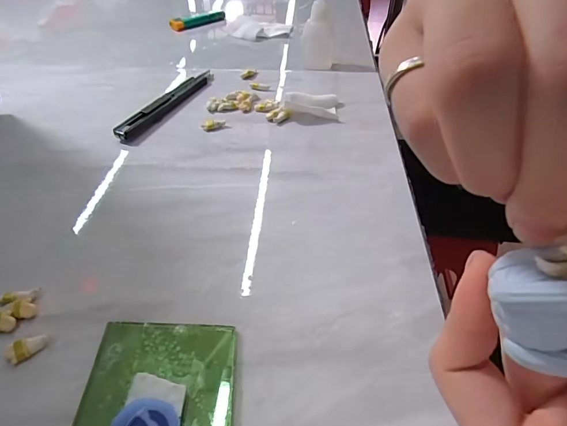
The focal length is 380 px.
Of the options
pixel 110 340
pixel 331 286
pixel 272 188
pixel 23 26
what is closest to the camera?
pixel 110 340

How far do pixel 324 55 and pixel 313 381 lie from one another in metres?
0.353

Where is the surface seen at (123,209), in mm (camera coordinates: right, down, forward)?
(-107, -2, 255)

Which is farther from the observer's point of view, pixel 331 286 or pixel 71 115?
pixel 71 115

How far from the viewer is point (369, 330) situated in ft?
0.631

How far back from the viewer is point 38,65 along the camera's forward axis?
42.8 centimetres

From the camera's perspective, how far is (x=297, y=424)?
0.530 ft

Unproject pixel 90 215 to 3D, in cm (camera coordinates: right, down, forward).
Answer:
(-12.8, 0.1, 25.2)

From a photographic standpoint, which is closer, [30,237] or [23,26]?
[30,237]

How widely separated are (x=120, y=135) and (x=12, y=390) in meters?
0.200

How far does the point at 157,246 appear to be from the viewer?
23.3 centimetres

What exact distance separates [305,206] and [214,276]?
80 millimetres

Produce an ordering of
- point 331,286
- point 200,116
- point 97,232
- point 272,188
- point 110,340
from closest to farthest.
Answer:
point 110,340 → point 331,286 → point 97,232 → point 272,188 → point 200,116

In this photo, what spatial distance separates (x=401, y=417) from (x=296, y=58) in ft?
1.249

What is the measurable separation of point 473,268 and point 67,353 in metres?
0.184

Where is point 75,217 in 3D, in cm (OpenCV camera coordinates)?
(-13.7, 0.3, 25.2)

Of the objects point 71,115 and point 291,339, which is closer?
point 291,339

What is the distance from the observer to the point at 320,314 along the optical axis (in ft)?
0.654

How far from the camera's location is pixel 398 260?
0.734 feet

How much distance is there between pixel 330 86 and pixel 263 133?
0.339 ft

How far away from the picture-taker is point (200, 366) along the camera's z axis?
17.5 cm

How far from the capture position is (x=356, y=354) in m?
0.184

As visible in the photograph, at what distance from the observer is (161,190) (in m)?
0.270
